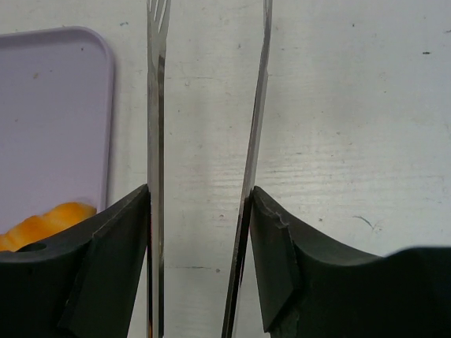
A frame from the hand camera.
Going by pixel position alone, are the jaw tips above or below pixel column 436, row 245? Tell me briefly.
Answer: In the picture, the jaw tips are above pixel column 436, row 245.
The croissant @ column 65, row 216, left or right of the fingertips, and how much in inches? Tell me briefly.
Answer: Roughly 3.5 in to the left for the croissant @ column 65, row 216.
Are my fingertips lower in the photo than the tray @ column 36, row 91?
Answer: Yes.
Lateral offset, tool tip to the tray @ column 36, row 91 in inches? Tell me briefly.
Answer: Looks like 5.3 in to the left.
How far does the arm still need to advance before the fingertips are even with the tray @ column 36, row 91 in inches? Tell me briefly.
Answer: 4.5 in from the fingertips.
